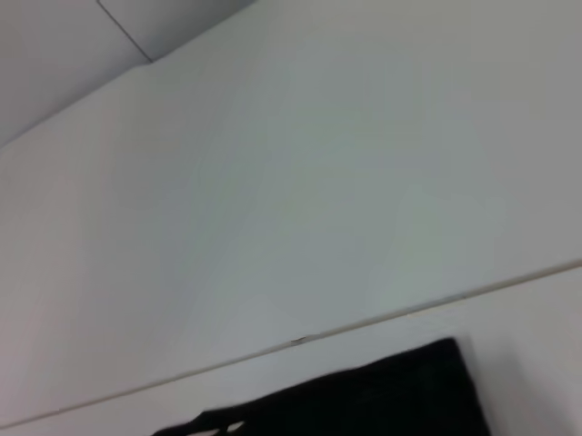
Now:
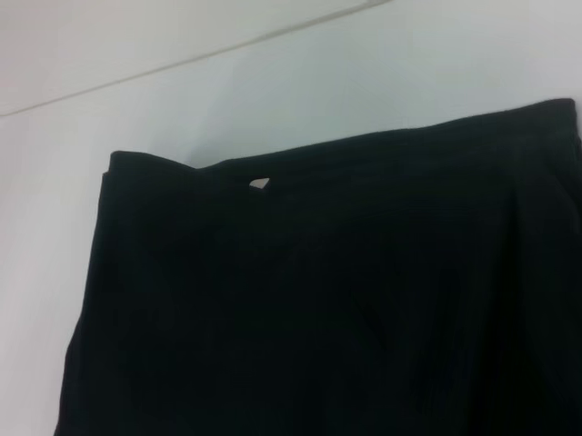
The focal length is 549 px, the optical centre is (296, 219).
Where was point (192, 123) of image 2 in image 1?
out of view
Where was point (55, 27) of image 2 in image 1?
out of view
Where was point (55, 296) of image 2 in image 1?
out of view
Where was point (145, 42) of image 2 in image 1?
[5, 397]
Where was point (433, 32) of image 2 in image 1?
[188, 408]
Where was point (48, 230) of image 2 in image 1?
out of view
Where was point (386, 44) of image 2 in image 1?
[161, 415]
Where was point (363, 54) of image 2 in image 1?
[147, 422]
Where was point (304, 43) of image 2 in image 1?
[112, 409]
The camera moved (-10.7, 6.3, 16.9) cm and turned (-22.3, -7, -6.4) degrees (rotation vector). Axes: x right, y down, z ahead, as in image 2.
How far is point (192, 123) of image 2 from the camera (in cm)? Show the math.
Match in image 1: out of view, so can't triangulate
Estimated depth ≈ 38.1 cm
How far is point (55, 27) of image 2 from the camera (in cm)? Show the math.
Match in image 1: out of view, so can't triangulate
Estimated depth ≈ 56.9 cm
